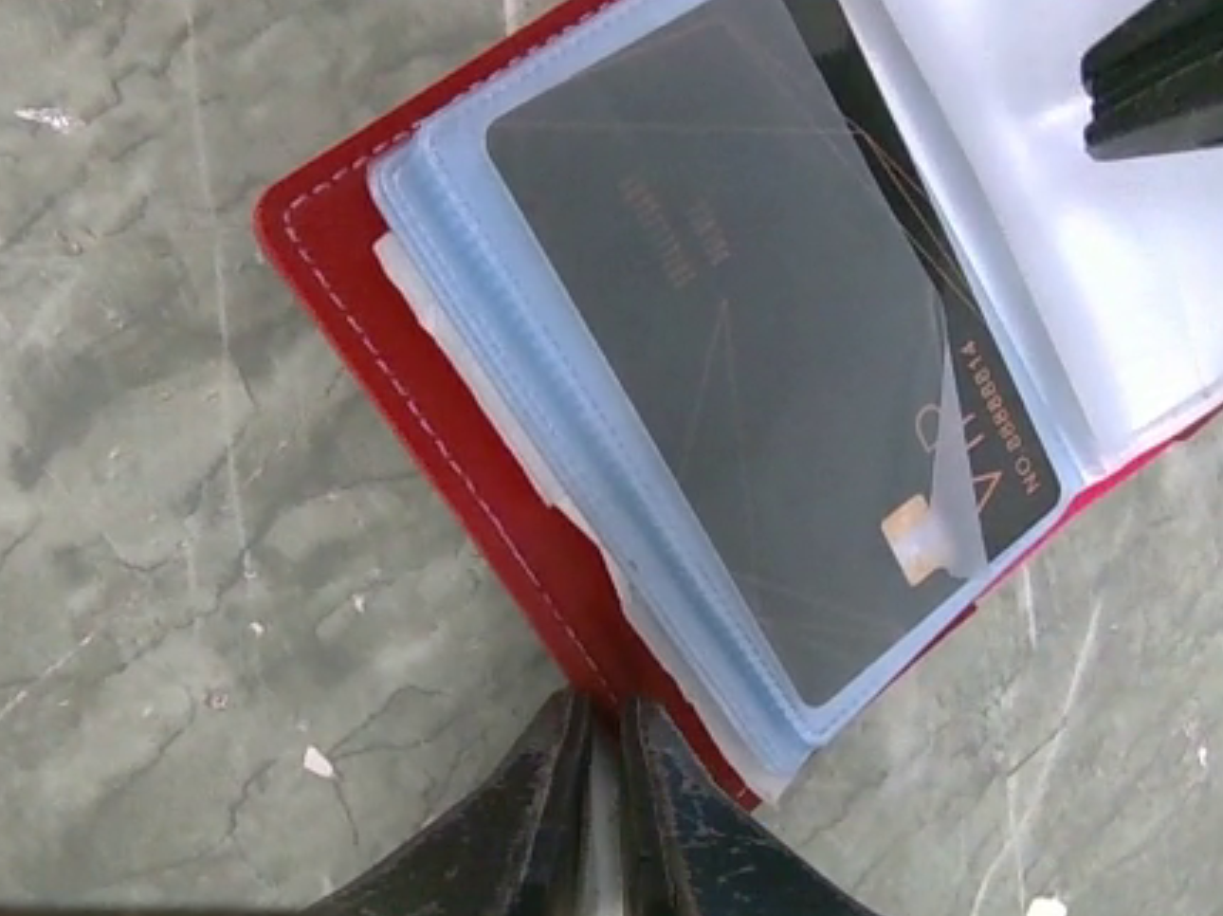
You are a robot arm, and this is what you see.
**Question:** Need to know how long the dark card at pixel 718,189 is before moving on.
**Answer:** 8.4 cm

